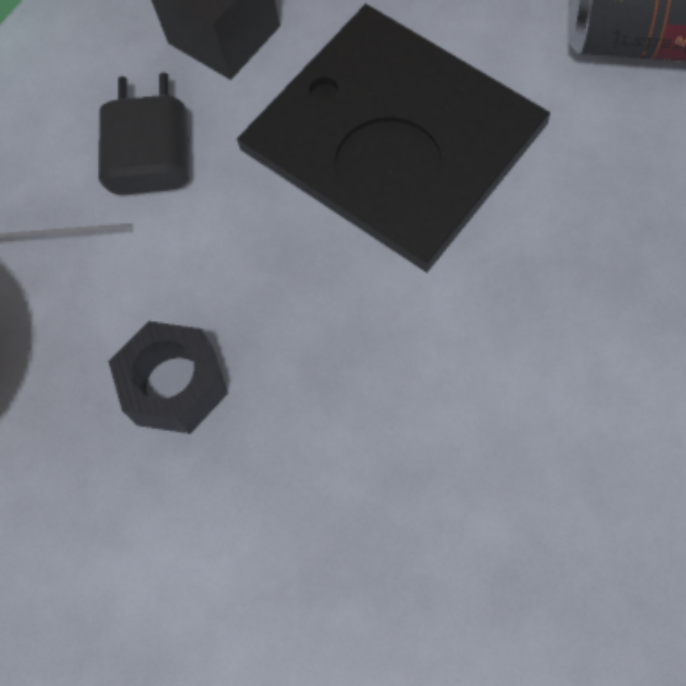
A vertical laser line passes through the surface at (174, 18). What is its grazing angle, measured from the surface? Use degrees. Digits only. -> 0
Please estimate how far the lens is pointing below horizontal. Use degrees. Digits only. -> 68
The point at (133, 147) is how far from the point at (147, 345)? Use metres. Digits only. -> 0.094
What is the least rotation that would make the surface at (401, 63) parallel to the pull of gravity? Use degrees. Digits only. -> 90
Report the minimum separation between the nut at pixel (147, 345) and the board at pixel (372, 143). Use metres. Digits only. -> 0.081
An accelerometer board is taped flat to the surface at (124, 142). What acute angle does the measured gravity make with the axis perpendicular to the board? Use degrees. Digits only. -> 0
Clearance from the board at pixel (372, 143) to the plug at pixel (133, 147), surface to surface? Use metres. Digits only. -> 0.022
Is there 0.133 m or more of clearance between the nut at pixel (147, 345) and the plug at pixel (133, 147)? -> No.
